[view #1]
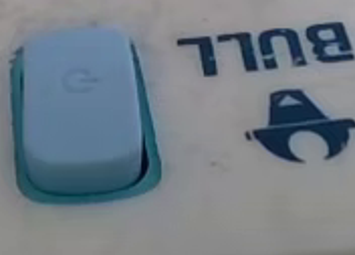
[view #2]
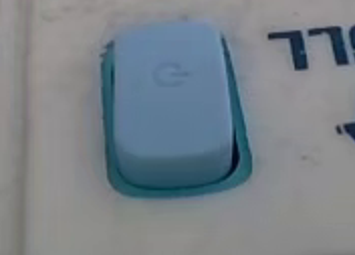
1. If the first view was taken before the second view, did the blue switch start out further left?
Yes.
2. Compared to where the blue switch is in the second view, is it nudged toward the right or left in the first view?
Left.
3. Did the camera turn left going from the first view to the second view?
Yes.
